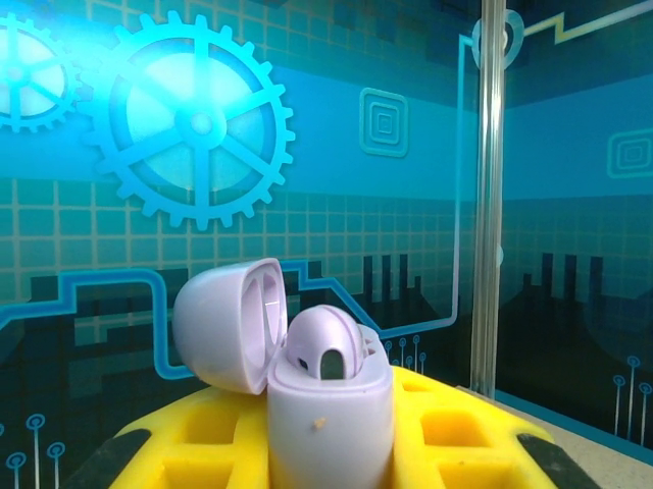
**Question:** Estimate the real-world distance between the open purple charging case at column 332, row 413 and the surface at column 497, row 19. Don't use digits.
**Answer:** Thirty-eight inches.

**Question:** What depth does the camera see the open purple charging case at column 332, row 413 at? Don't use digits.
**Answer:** Two inches.

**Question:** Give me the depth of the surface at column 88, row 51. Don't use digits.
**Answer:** Eighteen inches.

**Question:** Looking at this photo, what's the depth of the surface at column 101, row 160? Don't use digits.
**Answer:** Nineteen inches.

